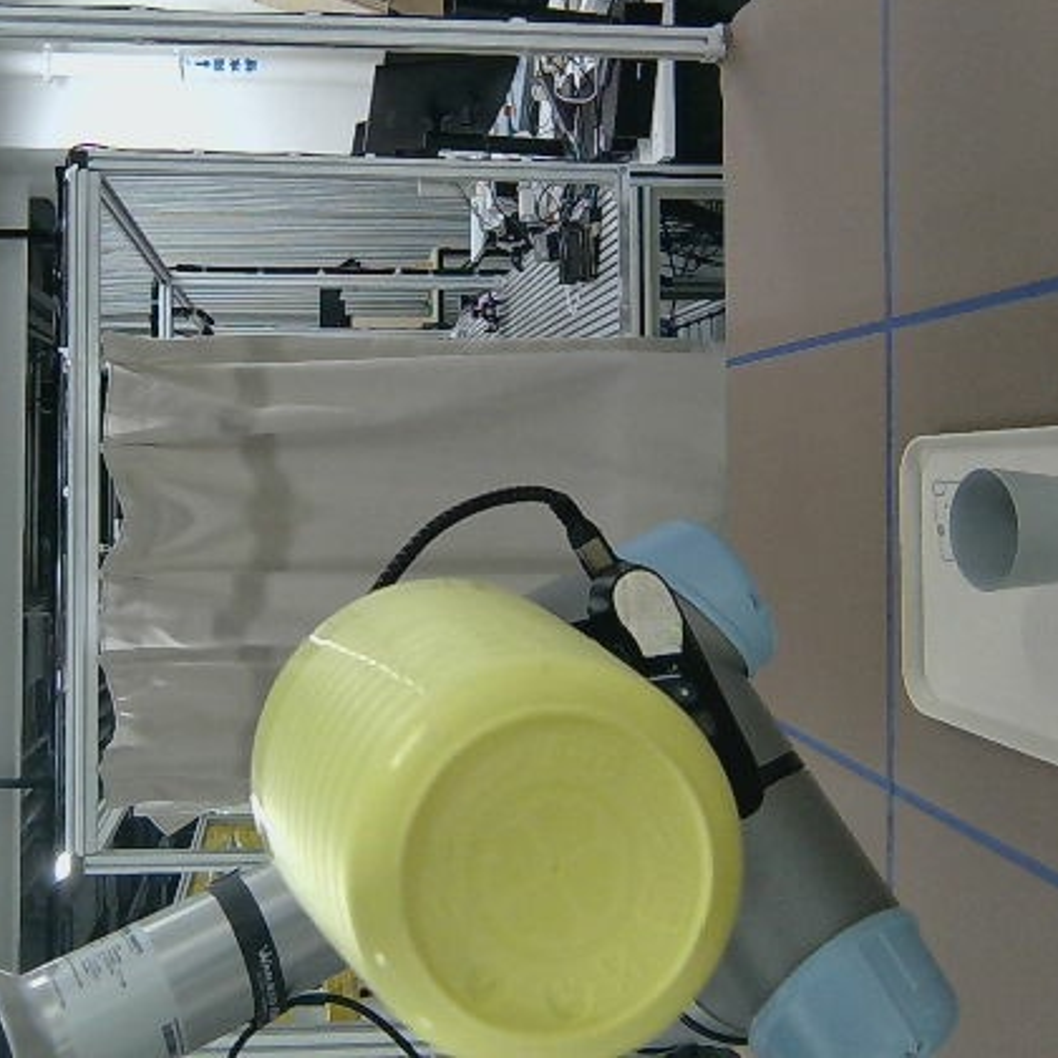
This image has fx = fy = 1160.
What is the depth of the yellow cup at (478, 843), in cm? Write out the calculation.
Actual span ≈ 8.3 cm
Endpoints: (360, 974), (632, 673)
Span in pixels = √((632 - 360)² + (974 - 673)²) = 406 px
Distance from the camera = focal length · actual span / span in pixels = 1160 · 8.3 / 406 = 23.7 cm
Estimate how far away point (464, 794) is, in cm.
23.3
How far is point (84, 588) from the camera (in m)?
1.940
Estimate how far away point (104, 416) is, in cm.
194.6
